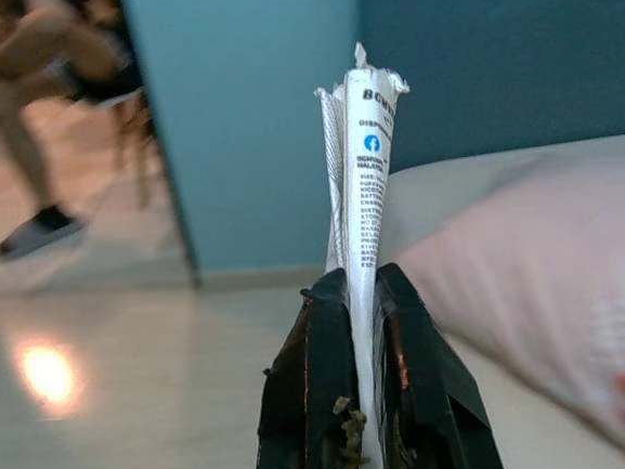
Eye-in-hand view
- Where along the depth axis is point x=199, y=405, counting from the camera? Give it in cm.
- 92.5 centimeters, roughly.
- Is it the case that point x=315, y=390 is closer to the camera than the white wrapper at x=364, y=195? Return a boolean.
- True
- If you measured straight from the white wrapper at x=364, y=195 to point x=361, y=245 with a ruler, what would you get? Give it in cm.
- The distance is about 1.3 centimeters.
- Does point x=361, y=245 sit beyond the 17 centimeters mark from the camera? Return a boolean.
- False
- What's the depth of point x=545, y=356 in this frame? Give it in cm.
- 38.0 centimeters or so.
